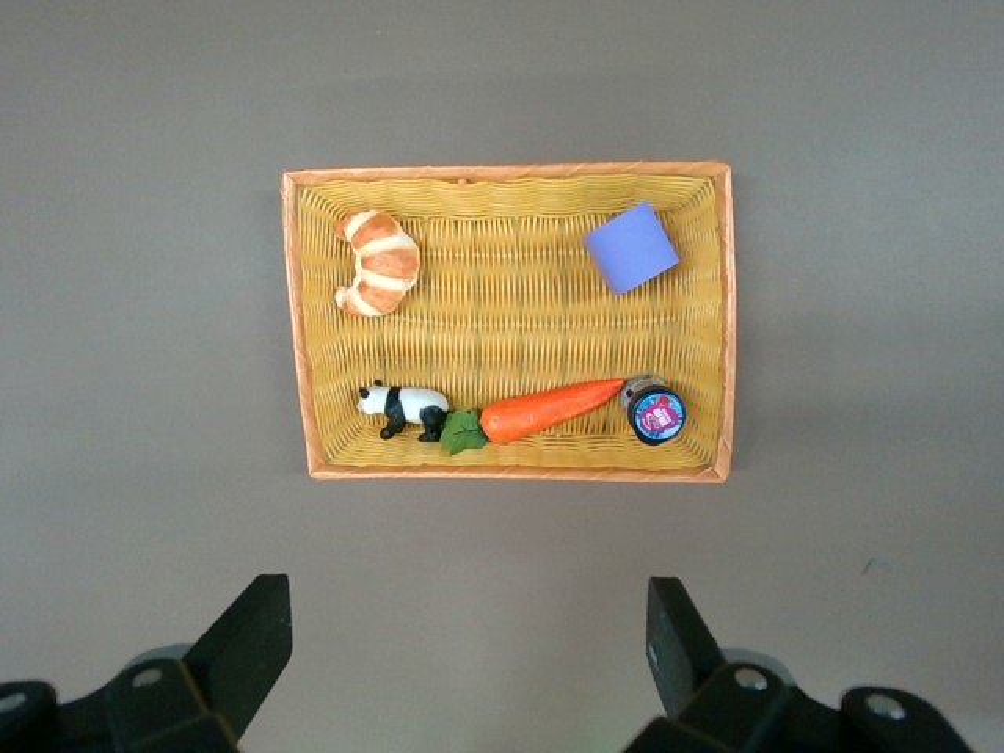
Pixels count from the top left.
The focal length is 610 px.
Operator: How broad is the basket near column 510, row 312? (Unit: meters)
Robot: ~0.277 m
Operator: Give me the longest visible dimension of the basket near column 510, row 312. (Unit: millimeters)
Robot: ~396 mm
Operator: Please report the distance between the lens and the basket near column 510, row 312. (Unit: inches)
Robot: ~23.6 in
